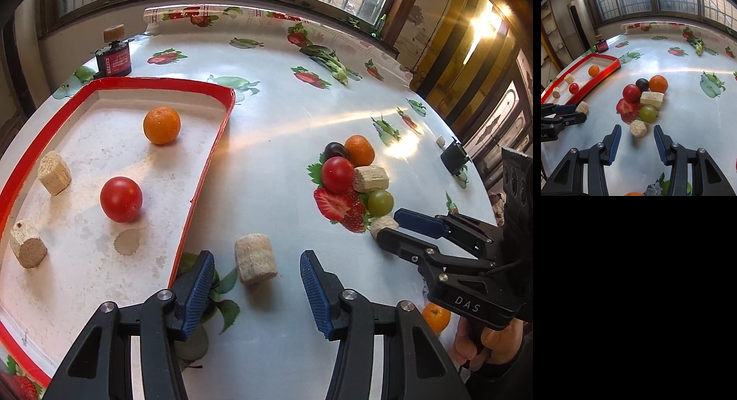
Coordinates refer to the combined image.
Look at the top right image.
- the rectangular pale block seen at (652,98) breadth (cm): 2.3
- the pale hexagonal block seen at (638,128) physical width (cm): 2.4
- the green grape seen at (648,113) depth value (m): 0.137
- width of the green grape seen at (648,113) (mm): 28
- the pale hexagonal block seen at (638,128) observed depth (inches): 5.0
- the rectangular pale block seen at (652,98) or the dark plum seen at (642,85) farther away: dark plum
